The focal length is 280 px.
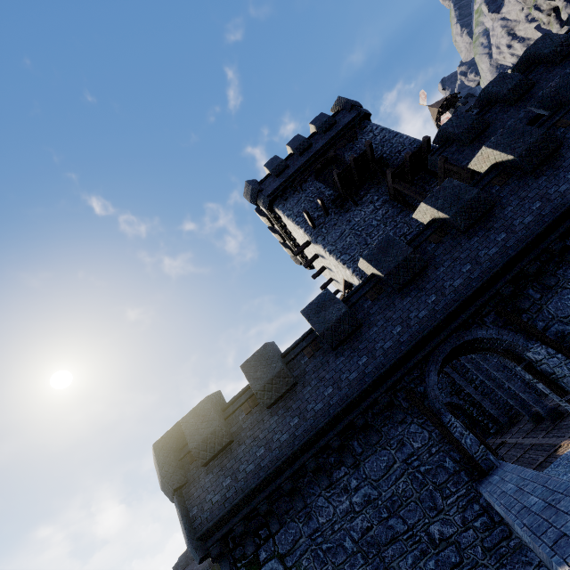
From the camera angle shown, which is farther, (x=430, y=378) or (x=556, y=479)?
(x=430, y=378)

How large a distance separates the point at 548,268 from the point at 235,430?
11377 mm

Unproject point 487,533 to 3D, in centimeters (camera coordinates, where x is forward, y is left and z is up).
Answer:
(683, -486, -597)

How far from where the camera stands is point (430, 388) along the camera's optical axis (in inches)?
336

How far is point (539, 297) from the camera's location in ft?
27.8

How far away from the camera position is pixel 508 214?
944 cm

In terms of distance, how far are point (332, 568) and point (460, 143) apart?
60.0 ft

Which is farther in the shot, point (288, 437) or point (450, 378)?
point (450, 378)

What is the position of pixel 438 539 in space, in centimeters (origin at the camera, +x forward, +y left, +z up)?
(713, -385, -636)

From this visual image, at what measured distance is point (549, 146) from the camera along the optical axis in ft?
31.2

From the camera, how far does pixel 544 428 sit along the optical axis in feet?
40.5

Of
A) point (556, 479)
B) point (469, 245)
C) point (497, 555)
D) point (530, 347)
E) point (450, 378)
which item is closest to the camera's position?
point (556, 479)

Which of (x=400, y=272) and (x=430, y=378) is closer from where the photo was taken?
(x=430, y=378)

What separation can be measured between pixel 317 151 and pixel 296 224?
6.44m

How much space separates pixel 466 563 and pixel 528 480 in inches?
151

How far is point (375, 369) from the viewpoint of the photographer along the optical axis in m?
9.04

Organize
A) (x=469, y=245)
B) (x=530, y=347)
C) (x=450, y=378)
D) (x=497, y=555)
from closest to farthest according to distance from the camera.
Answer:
(x=497, y=555)
(x=530, y=347)
(x=469, y=245)
(x=450, y=378)

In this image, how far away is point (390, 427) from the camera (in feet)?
28.2

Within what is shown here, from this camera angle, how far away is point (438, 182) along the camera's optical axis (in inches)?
623

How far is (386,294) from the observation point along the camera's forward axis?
9.97m

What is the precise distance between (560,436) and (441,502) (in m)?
6.07

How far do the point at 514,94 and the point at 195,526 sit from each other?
75.6 feet

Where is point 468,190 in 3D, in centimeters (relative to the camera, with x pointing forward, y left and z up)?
(983, -634, 327)
